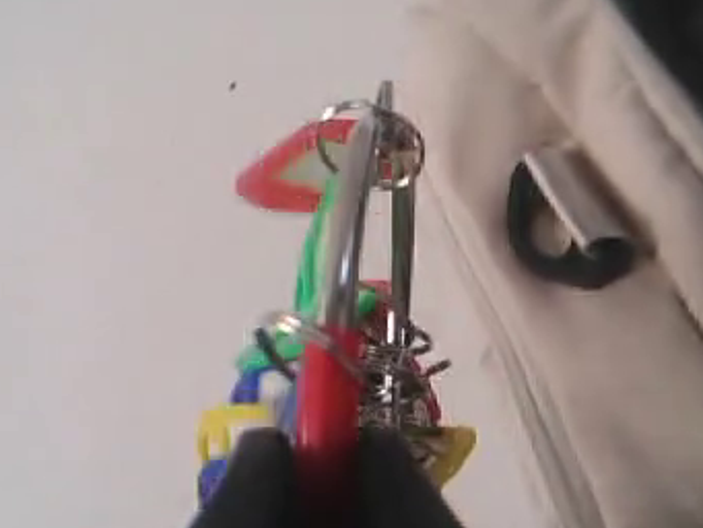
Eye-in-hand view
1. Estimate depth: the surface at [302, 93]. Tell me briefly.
The depth is 0.510 metres.
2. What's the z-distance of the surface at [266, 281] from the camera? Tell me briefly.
I'd say 0.490 metres.
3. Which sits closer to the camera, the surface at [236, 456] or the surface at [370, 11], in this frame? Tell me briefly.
The surface at [236, 456], by the look of it.
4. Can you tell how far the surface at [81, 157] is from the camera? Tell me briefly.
0.534 metres, roughly.
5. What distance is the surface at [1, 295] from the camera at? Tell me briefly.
The depth is 0.526 metres.
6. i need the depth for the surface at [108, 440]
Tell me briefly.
It's 0.491 metres away.
